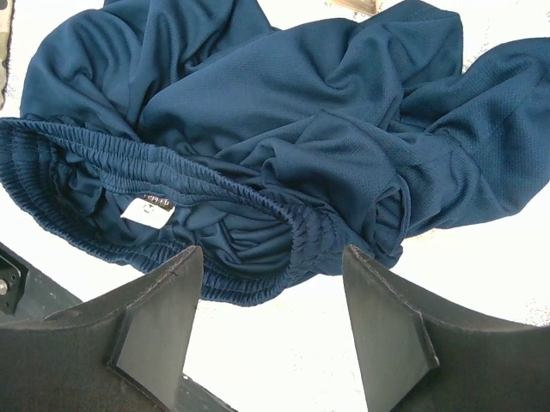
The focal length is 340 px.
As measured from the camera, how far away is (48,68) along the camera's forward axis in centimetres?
26.9

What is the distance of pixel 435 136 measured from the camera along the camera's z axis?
19.7cm

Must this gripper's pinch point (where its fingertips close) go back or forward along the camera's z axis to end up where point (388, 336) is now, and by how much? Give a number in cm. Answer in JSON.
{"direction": "back", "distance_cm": 6.1}

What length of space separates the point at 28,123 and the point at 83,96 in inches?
1.72

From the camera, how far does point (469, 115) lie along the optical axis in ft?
0.672

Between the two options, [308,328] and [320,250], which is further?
[308,328]

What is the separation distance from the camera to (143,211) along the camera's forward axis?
0.877ft

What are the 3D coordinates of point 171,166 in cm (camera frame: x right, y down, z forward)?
(-7.6, -3.2, 24.6)

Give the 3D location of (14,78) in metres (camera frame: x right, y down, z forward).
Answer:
(-0.288, -0.145, 0.368)

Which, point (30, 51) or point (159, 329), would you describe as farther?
point (30, 51)

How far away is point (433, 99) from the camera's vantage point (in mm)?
217

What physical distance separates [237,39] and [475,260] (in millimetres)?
247

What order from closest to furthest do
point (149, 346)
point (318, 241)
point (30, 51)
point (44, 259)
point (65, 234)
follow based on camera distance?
point (149, 346), point (318, 241), point (65, 234), point (30, 51), point (44, 259)

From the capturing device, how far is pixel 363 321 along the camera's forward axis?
112mm

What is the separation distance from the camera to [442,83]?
0.212m

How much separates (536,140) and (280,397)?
0.283m

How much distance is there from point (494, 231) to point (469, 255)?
0.023 metres

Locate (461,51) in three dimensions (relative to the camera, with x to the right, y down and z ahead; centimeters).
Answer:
(12.3, -10.5, 22.1)

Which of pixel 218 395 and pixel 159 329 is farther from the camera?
pixel 218 395

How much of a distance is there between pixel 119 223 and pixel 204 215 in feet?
0.362

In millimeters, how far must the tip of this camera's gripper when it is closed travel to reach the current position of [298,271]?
68

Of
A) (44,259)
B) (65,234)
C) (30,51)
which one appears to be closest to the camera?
(65,234)

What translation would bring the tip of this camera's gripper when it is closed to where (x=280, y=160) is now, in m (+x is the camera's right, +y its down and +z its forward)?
(0.005, -0.051, 0.068)

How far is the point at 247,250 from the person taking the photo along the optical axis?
0.287m

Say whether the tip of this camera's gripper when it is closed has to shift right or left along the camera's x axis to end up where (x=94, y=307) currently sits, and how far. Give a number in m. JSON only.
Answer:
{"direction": "left", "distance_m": 0.042}

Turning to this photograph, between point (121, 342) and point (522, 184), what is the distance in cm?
23.4

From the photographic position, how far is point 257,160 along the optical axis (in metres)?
0.258
